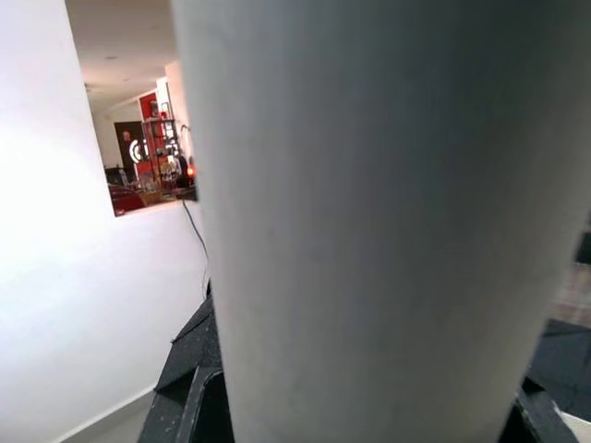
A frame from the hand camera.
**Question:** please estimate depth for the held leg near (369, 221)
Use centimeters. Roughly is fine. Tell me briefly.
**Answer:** Along the camera's viewing axis, the held leg near (369, 221) is 5 centimetres out.

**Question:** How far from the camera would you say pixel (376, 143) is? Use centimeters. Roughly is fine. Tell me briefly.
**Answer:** In camera coordinates, pixel (376, 143) has a depth of 4 centimetres.

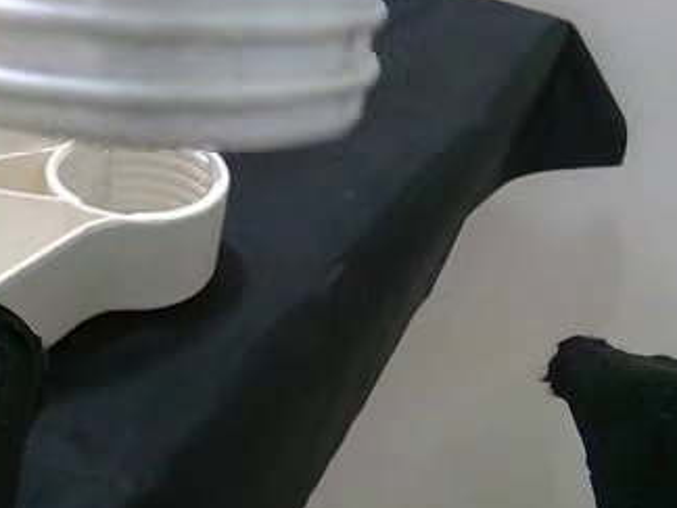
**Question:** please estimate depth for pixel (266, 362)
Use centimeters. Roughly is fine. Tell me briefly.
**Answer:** Along the camera's viewing axis, pixel (266, 362) is 25 centimetres out.

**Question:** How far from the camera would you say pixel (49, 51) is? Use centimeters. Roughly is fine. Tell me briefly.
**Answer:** In camera coordinates, pixel (49, 51) has a depth of 10 centimetres.

